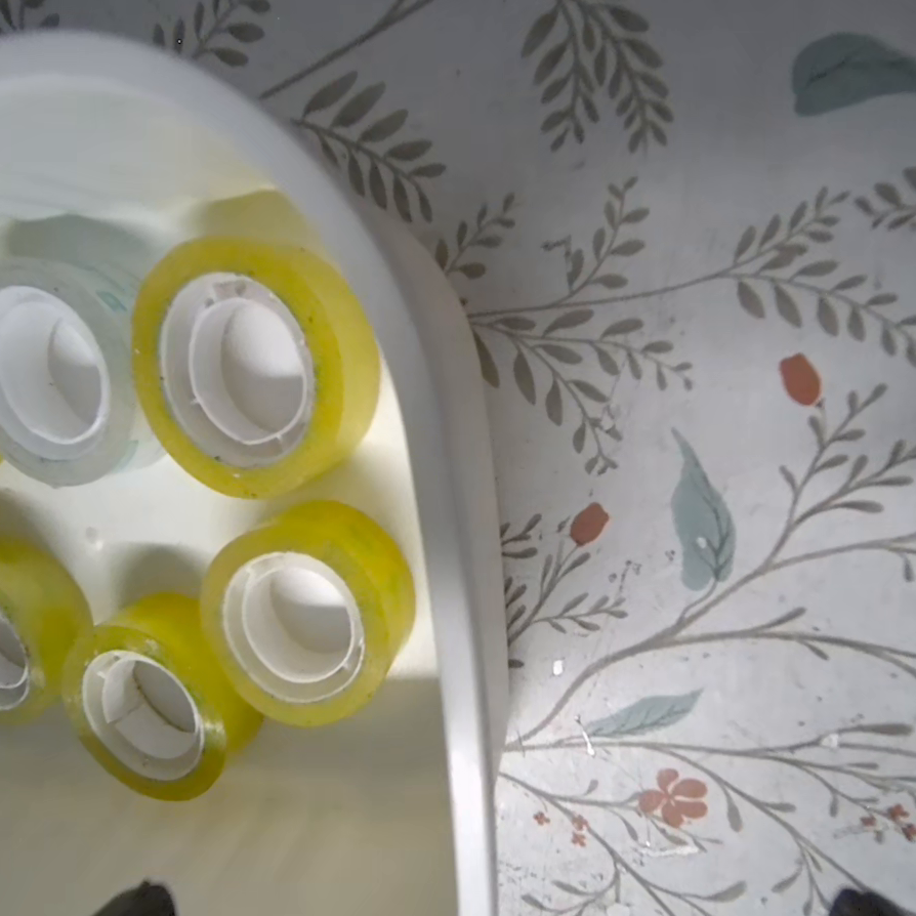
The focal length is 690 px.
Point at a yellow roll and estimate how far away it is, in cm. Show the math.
Position in the image: (327, 656)
Opposite edges: (225, 666), (405, 562)
Span in pixels = √((405 - 225)² + (666 - 562)²) = 208 px
Real span ≈ 4.9 cm
Distance from the camera = focal length · real span / span in pixels = 690 · 4.9 / 208 = 16.3 cm
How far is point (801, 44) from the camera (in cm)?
11.8
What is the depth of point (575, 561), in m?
0.158
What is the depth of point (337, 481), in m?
0.161
